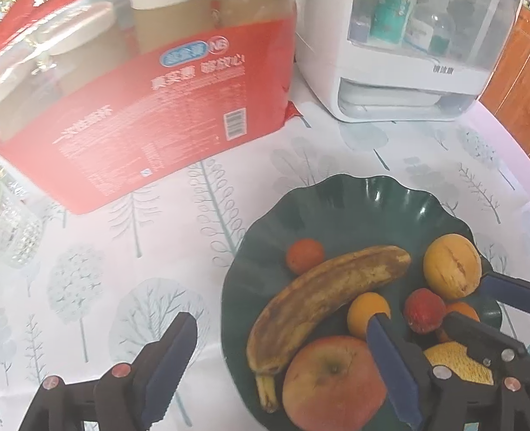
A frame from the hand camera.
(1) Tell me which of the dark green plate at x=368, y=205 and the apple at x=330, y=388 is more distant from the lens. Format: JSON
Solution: {"answer": "dark green plate"}
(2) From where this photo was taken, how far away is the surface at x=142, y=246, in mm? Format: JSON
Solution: {"answer_mm": 231}
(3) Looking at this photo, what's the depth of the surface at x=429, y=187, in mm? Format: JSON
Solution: {"answer_mm": 253}
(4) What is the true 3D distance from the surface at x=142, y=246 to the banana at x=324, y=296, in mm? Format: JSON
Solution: {"answer_mm": 168}
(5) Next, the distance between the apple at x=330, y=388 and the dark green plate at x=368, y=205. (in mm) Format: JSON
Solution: {"answer_mm": 156}
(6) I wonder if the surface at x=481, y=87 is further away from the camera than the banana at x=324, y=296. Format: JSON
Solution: {"answer": true}
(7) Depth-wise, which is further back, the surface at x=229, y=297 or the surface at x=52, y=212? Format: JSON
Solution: {"answer": "surface at x=52, y=212"}
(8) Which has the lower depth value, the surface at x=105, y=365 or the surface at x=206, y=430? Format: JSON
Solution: {"answer": "surface at x=206, y=430"}
